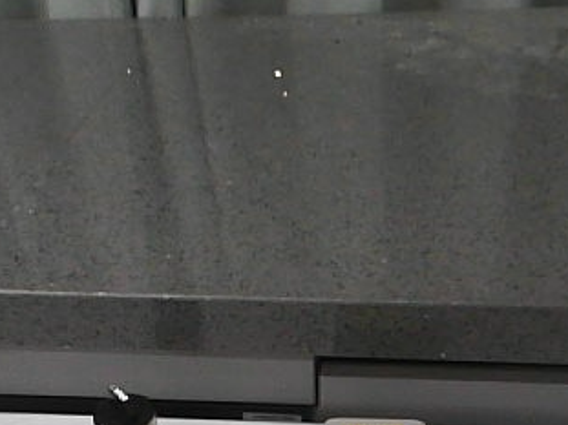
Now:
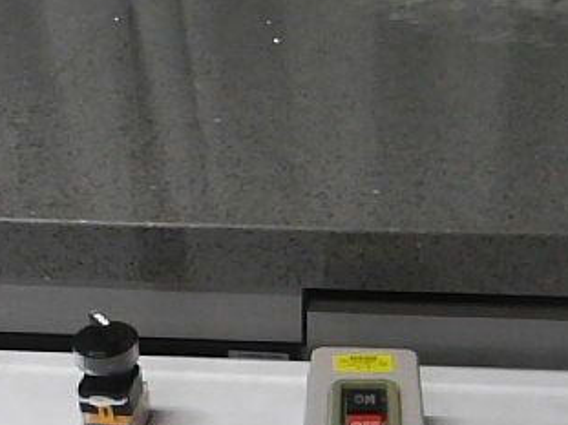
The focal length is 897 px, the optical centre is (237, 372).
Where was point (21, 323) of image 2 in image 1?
[40, 386]
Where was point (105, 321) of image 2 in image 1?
[124, 397]
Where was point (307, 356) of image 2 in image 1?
[320, 420]
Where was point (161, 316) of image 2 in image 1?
[176, 380]
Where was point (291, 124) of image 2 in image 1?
[301, 187]
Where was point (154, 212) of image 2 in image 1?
[169, 283]
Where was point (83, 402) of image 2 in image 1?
out of view
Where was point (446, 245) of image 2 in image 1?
[453, 316]
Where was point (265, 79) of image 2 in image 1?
[275, 136]
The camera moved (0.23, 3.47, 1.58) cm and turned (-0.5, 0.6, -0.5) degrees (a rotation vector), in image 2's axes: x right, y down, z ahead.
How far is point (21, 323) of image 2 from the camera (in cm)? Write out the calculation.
In image 1: (40, 386)
Lens distortion: small
Corrected for the turn = (40, 386) rotated by (0.5, -0.6, 0.5) degrees = (30, 376)
Shift in y = 376 − 323 = 53 px
Pixels from centre = 376 − 372 = 4 px
Depth = (focal length × move down − pixels from centre × move ahead) ÷ shift = (897 × 3.47 − 4 × 1.58) ÷ 53 = (3112.59 − 6.32) ÷ 53 = 3106.27 ÷ 53 = 58.6 cm
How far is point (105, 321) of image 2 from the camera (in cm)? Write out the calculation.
In image 1: (124, 397)
Lens distortion: small
Corrected for the turn = (124, 397) rotated by (0.5, -0.6, 0.5) degrees = (114, 388)
Shift in y = 388 − 321 = 67 px
Pixels from centre = 388 − 372 = 16 px
Depth = (focal length × move down − pixels from centre × move ahead) ÷ shift = (897 × 3.47 − 16 × 1.58) ÷ 67 = (3112.59 − 25.28) ÷ 67 = 3087.31 ÷ 67 = 46.1 cm
